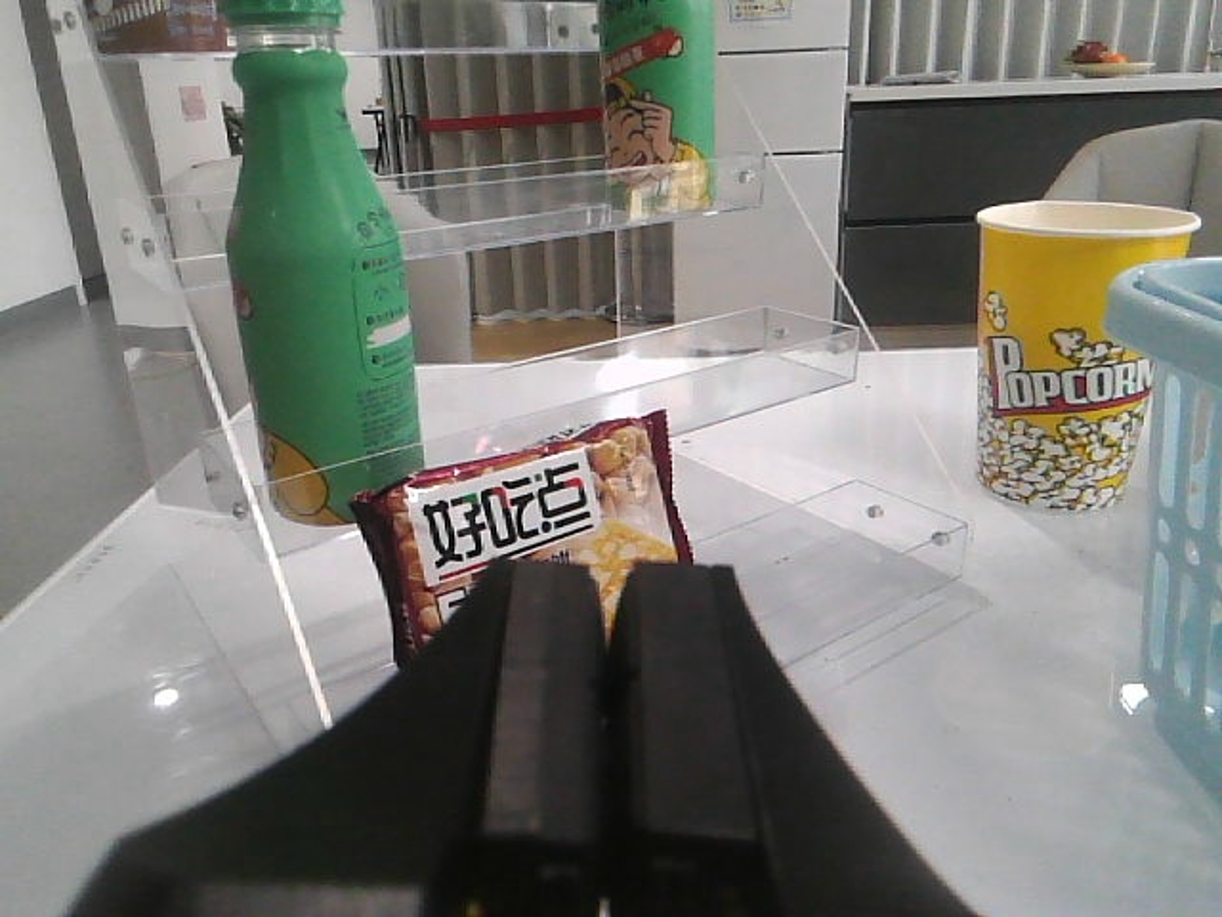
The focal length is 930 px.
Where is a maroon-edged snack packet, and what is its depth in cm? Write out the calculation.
Location: (583, 497)
Edge pixels: (383, 586), (675, 507)
Size in the image = √((675 - 383)² + (586 - 507)²) = 302 px
Real size ≈ 13.0 cm
Distance = focal length × real size / size in the image = 930 × 13.0 / 302 = 40.0 cm
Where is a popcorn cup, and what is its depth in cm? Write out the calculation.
Location: (1062, 390)
Edge pixels: (1074, 511), (1090, 203)
Size in the image = √((1090 - 1074)² + (511 - 203)²) = 308 px
Real size ≈ 19.6 cm
Distance = focal length × real size / size in the image = 930 × 19.6 / 308 = 59.2 cm
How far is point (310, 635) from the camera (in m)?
0.49
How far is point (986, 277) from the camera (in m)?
0.57
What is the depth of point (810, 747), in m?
0.08
